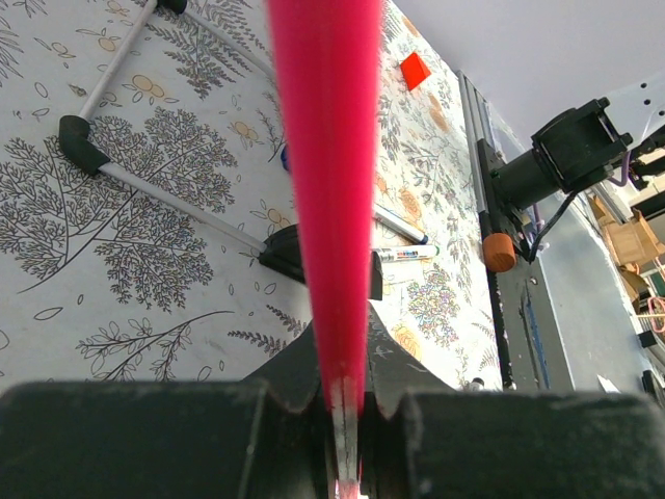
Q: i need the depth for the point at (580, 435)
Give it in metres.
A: 0.030m
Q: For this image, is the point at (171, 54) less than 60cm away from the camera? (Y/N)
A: Y
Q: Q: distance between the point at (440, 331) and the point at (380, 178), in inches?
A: 5.3in
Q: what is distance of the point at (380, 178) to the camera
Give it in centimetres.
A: 37.5cm
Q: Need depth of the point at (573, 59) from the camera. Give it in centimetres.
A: 75.2cm
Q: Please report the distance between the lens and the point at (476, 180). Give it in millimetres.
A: 555mm
